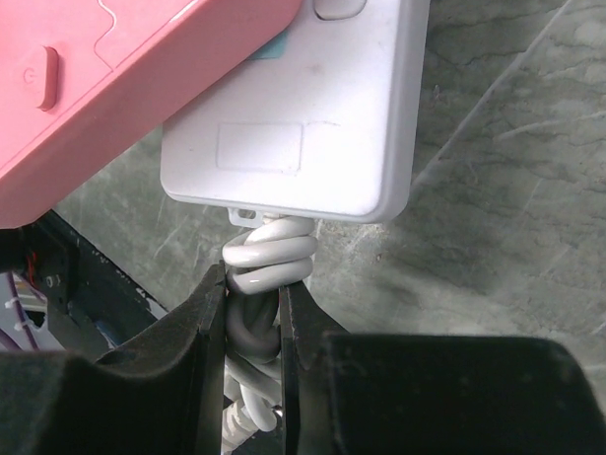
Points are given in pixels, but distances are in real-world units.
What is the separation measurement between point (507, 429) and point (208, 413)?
2.33 inches

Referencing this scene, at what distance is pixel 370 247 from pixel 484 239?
0.05 m

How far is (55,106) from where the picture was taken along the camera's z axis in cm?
10.6

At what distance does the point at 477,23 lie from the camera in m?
0.15

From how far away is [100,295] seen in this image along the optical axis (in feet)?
1.13

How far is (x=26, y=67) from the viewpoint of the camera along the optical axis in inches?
4.12

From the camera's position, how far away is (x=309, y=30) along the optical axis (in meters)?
0.12

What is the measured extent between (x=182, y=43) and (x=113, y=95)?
22 mm

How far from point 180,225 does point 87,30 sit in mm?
173

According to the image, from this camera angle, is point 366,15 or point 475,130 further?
point 475,130

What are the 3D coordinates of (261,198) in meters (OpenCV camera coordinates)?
(-0.012, -0.008, 0.126)

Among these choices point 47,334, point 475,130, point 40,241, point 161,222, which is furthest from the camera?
point 47,334

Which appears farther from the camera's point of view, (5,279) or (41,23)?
(5,279)

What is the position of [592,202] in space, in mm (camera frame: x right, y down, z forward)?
(91, -8, 139)

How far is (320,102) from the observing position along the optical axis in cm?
11.7

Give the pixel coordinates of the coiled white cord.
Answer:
(270, 250)

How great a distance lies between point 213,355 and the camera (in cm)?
8.5

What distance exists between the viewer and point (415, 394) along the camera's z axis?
0.106ft
